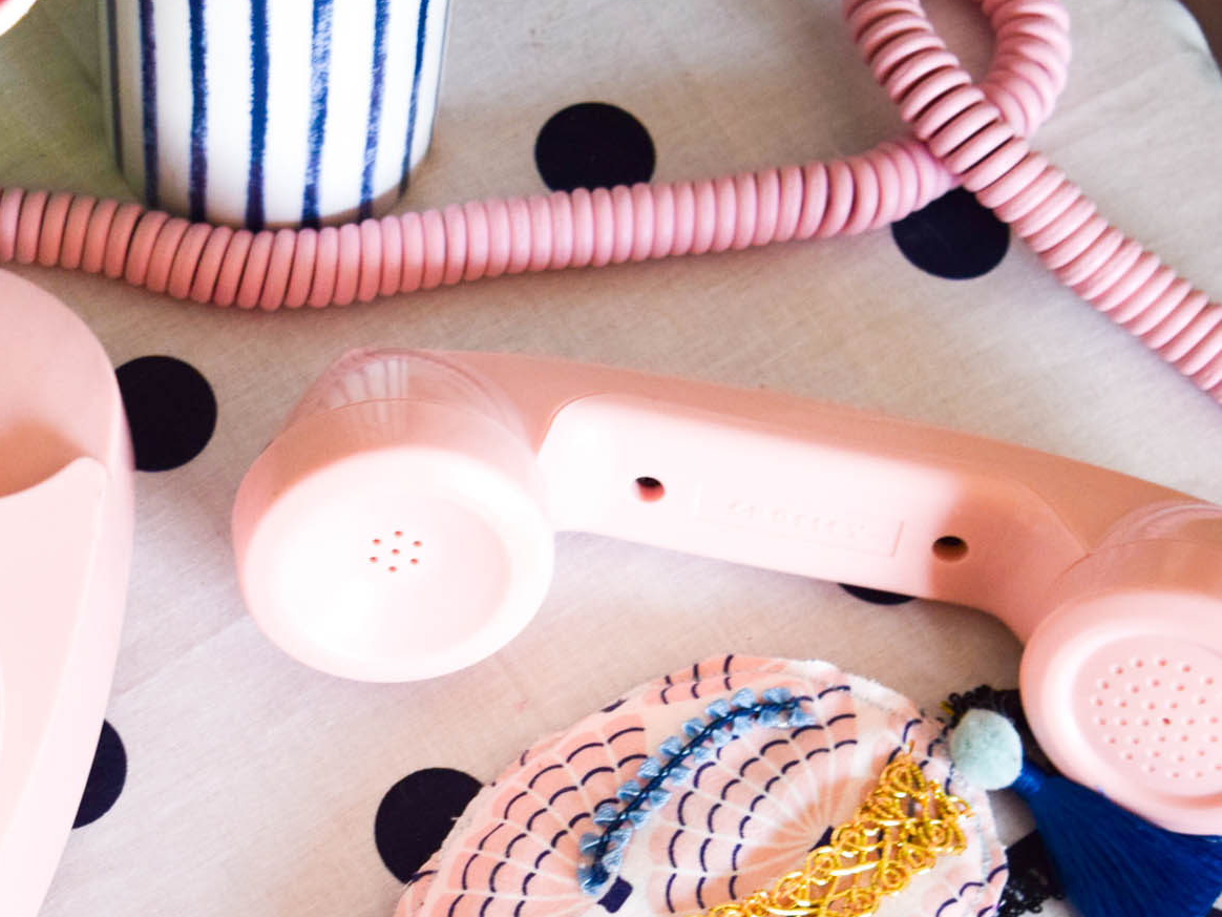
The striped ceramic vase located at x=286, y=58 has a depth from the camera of 637 mm.
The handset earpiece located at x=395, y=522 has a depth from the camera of 622 mm.
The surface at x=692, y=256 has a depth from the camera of 709 mm.
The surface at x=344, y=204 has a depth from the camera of 692 mm.
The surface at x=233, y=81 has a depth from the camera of 644 mm.
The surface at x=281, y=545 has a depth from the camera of 624 mm.
